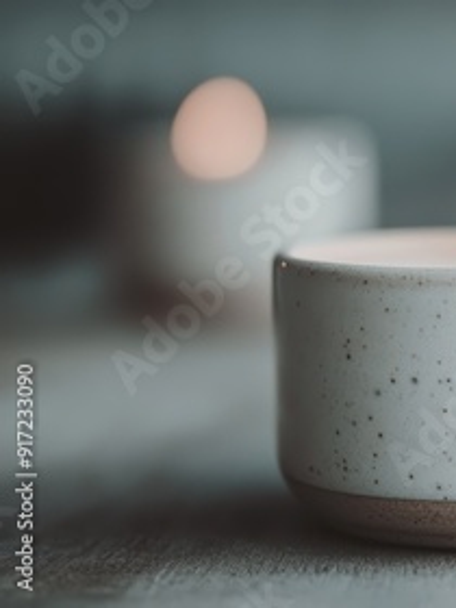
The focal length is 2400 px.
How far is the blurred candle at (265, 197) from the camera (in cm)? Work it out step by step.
Opposite edges: (122, 197), (377, 197)
True size: about 7.7 cm
Apparent size = 377 - 122 = 255 px
Depth = focal length * true size / apparent size = 2400 * 7.7 / 255 = 72.5 cm
